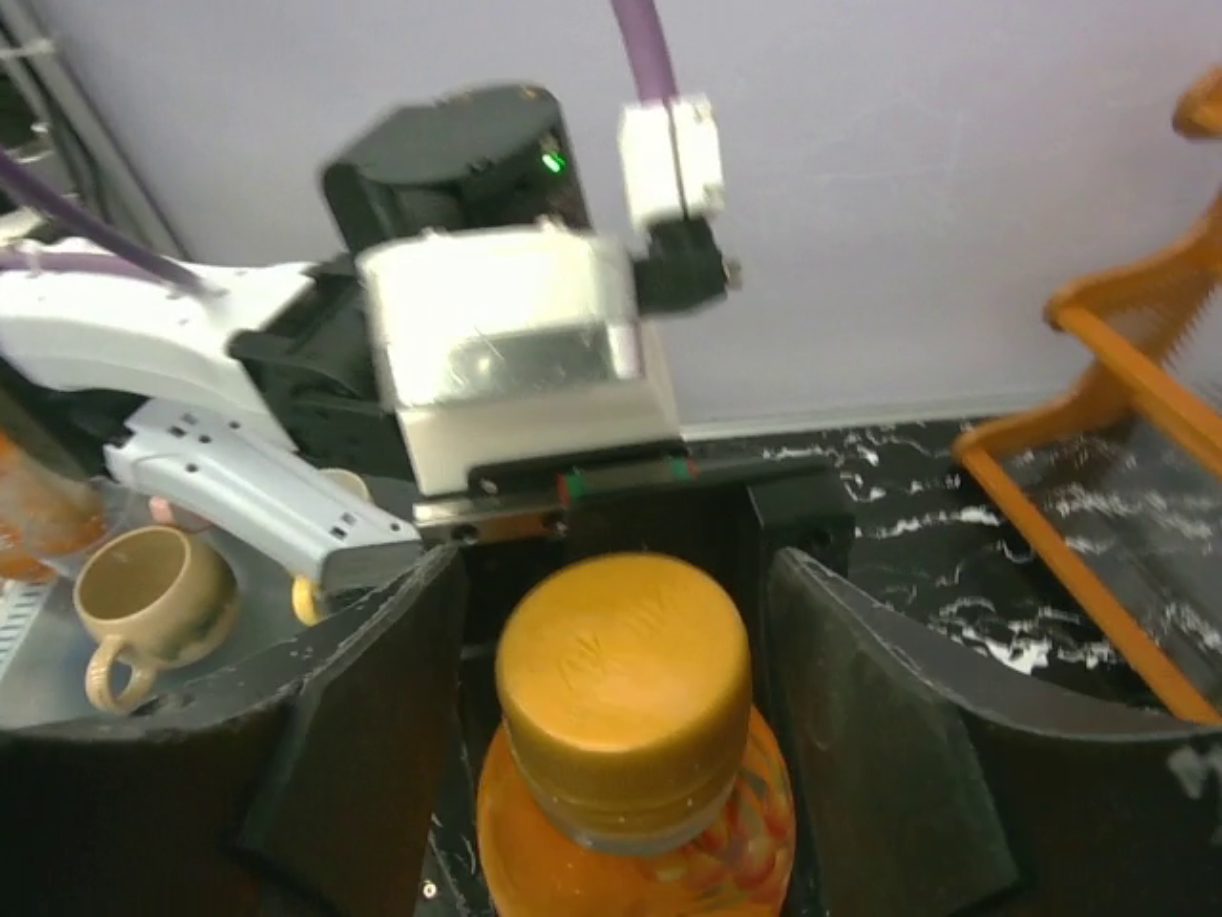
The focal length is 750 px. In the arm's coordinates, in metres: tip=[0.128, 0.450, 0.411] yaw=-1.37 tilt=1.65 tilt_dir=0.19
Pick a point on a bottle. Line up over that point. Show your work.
Bottle: at (634, 801)
Where the gripper would land: (609, 564)
Gap right in the picture ~ 0.005 m
Gap up in the picture ~ -0.051 m
Picture right, in the arm's axes = (cos(yaw), sin(yaw)) = (cos(-1.37), sin(-1.37)) = (0.199, -0.980)
Picture up, in the arm's axes = (-sin(yaw), cos(yaw)) = (0.980, 0.199)
Move = gap right * picture right + gap up * picture up = 0.005 * (0.199, -0.980) + (-0.051) * (0.980, 0.199) = (-0.049, -0.015) m
New position = tip + move = (0.128, 0.450) + (-0.049, -0.015) = (0.079, 0.435) m
Distance to move = sqrt((-0.049)**2 + (-0.015)**2) = 0.051 m
Already lined up (within 0.02 m)? 0.051 >= 0.02, so no
